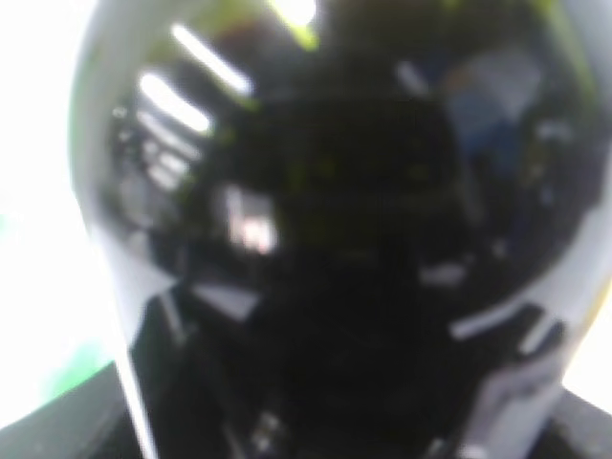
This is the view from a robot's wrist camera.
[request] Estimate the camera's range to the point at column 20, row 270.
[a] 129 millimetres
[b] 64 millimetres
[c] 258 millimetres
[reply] c
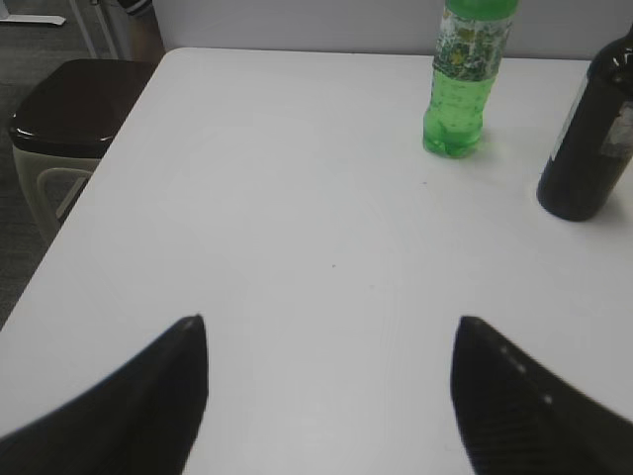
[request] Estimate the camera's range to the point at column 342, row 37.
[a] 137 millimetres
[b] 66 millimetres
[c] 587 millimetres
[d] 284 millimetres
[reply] c
